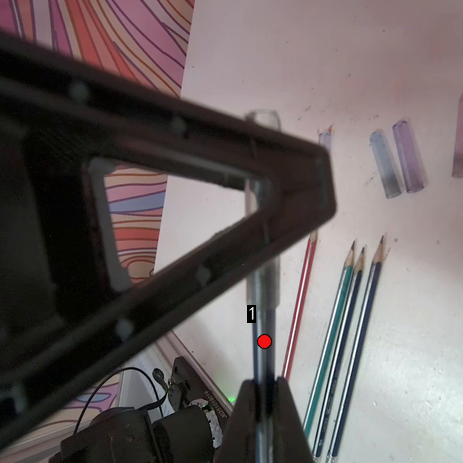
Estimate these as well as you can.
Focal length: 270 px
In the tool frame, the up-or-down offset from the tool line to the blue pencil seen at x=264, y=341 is 25mm up.
